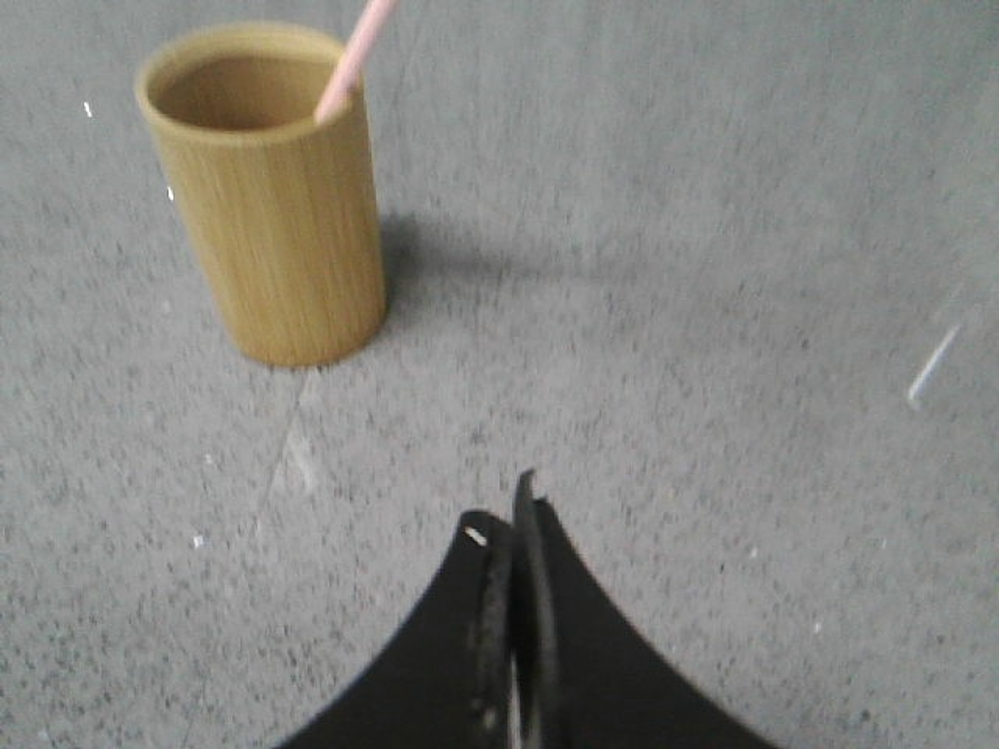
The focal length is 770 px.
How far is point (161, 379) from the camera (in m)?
0.358
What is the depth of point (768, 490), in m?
0.328
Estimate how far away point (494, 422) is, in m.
0.347
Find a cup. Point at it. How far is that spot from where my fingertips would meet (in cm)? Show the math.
Where the fingertips would meet: pixel (514, 567), depth ≈ 11.7 cm
Cup: pixel (272, 186), depth ≈ 27.9 cm
Forward = object depth − fingertip depth = 27.9 − 11.7 = 16.2 cm
Right of the fingertips ≈ -8.3 cm
Down from the fingertips ≈ -9.3 cm
Distance = √(forward² + right² + down²) = √(16.2² + (-8.3)² + (-9.3)²) = 20.4 cm
